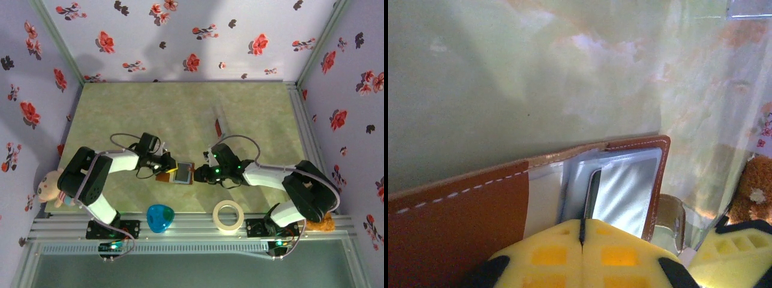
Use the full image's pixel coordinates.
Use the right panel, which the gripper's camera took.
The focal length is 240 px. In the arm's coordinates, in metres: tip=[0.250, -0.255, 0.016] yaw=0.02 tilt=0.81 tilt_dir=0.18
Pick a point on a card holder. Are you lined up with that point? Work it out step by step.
Card holder: pixel (448, 210)
Spot straight below the gripper: (582, 217)
Error right in the picture: about -0.045 m
Error up in the picture: about 0.030 m
Picture right, in the arm's axes = (cos(yaw), sin(yaw)) = (cos(0.02), sin(0.02)) = (1.000, 0.020)
Picture up, in the arm's axes = (-sin(yaw), cos(yaw)) = (-0.020, 1.000)
Move = error right * picture right + error up * picture up = -0.045 * (1.000, 0.020) + 0.030 * (-0.020, 1.000) = (-0.046, 0.029) m
New position = tip + move = (0.250, -0.255) + (-0.046, 0.029) = (0.204, -0.226) m
Distance to move = sqrt((-0.046)^2 + 0.029^2) = 0.054 m
Lined up (within 0.02 m)? 0.054 >= 0.02, so no
